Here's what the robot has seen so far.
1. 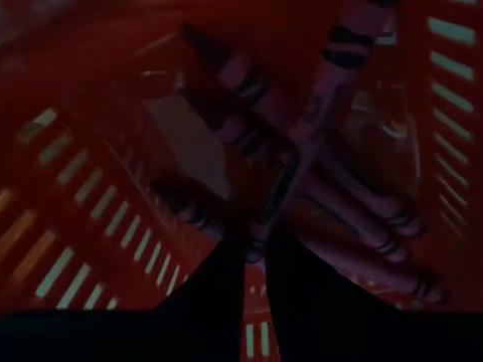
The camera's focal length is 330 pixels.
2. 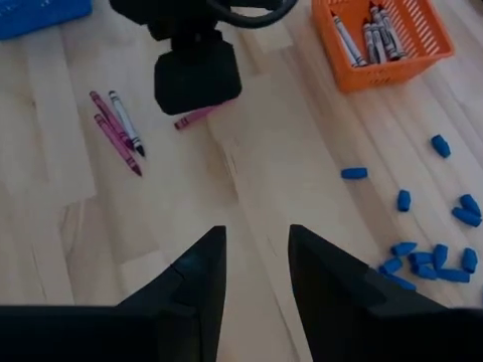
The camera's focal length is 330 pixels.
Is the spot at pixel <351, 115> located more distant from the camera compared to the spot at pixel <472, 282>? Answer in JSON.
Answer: {"answer": true}
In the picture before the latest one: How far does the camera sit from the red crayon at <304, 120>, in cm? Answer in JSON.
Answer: {"answer_cm": 8.6}
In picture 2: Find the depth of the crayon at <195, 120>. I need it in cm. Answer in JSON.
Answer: {"answer_cm": 37.0}
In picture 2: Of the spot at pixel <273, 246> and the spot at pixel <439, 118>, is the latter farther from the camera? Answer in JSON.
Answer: {"answer": true}
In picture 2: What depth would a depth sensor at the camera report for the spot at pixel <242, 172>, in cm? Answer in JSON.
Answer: {"answer_cm": 35.1}
